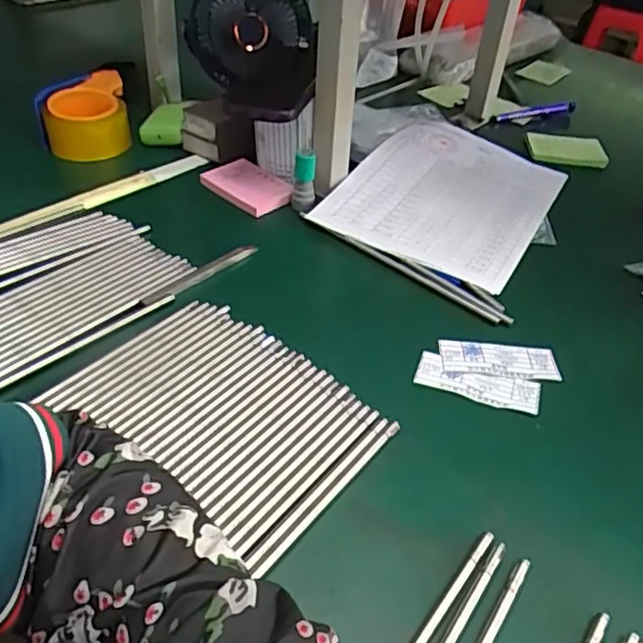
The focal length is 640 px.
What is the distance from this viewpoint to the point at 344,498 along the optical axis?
42.1 centimetres

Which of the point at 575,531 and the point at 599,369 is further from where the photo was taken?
the point at 599,369

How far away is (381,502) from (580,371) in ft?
0.731

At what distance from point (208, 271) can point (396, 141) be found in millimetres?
325

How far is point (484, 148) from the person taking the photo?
0.824 metres

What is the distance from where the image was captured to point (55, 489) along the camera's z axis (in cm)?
27.0

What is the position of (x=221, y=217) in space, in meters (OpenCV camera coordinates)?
(-0.108, -0.113, 0.688)

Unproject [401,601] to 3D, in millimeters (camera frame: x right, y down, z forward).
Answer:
(46, 163, 369)

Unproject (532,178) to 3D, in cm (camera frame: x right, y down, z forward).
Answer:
(25.9, -17.6, 78.3)

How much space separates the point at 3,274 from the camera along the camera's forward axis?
564 millimetres

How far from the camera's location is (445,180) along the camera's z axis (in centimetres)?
75.2

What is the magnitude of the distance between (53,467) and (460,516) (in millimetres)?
259

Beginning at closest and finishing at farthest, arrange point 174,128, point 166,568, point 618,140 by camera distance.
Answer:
point 166,568
point 174,128
point 618,140

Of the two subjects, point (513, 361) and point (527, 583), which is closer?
point (527, 583)

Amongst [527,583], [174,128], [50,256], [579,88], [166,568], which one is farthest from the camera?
[579,88]

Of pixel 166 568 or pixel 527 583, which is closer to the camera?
pixel 166 568

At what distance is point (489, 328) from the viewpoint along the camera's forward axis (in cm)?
56.2

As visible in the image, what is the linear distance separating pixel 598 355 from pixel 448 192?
27.0 centimetres

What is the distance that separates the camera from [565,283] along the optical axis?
62.7 cm

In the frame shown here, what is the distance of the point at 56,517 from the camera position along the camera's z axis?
0.869ft

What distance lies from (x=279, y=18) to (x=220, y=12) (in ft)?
0.387

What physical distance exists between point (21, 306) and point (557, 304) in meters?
0.478

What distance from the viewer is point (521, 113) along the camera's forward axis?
0.908m
